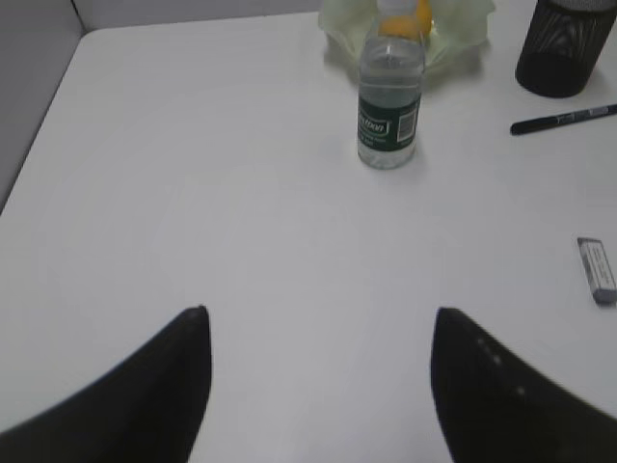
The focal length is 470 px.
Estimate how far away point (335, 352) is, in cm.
35.8
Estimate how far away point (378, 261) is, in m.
0.408
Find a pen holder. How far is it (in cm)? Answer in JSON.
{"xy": [569, 29], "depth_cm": 47.6}
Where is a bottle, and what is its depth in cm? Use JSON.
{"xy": [392, 53], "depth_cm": 39.4}
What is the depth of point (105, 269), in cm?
41.6
